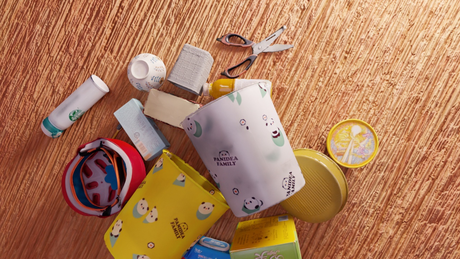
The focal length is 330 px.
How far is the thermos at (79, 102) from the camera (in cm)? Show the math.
Edges: (44, 133), (102, 80)
True span parallel to the image plane: about 23.3 cm
Apparent span = sqrt((102 - 44)^2 + (133 - 80)^2) = 79 px
Depth = focal length * true span / apparent span = 330 * 23.3 / 79 = 97.3 cm
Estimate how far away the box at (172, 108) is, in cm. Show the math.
Edges: (148, 92), (197, 110)
True span parallel to the image plane: about 14.3 cm
Apparent span = sqrt((197 - 148)^2 + (110 - 92)^2) = 52 px
Depth = focal length * true span / apparent span = 330 * 14.3 / 52 = 90.8 cm
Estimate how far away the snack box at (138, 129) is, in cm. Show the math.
Edges: (122, 106), (157, 156)
True span parallel to the image plane: about 17.8 cm
Apparent span = sqrt((157 - 122)^2 + (156 - 106)^2) = 61 px
Depth = focal length * true span / apparent span = 330 * 17.8 / 61 = 96.3 cm
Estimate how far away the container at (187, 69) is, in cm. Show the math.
Edges: (200, 48), (183, 89)
True span parallel to the image plane: about 12.3 cm
Apparent span = sqrt((200 - 183)^2 + (89 - 48)^2) = 44 px
Depth = focal length * true span / apparent span = 330 * 12.3 / 44 = 92.3 cm
